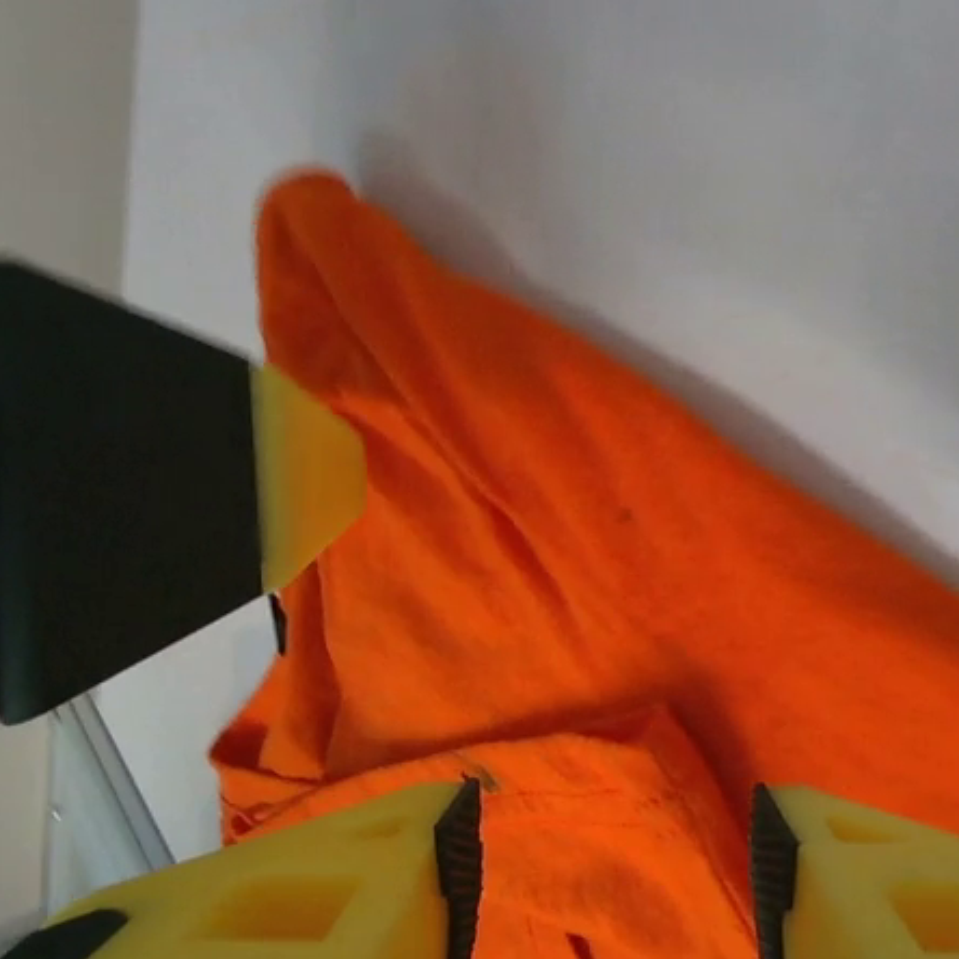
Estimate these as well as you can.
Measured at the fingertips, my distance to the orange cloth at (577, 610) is 8.6 cm.
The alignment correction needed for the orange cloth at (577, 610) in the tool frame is 0.8 cm to the left and 2.5 cm down.
